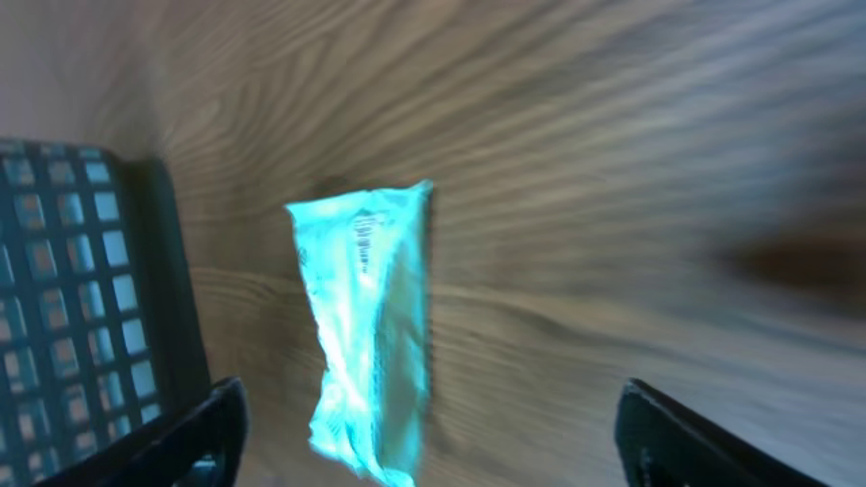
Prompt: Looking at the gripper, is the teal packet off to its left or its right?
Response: left

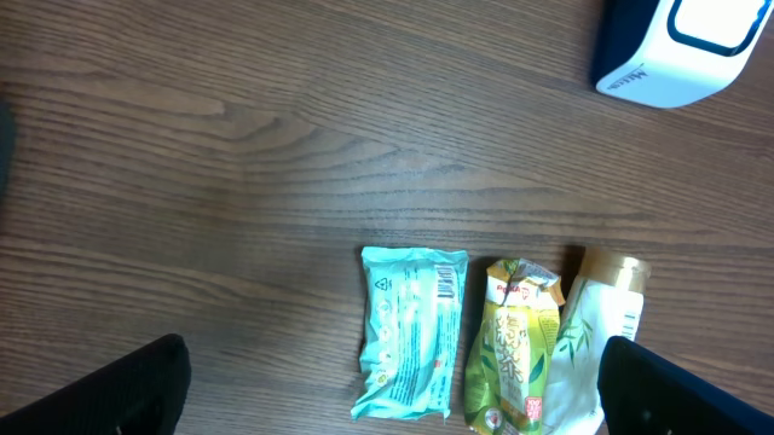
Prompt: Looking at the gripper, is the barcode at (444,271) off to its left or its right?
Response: right

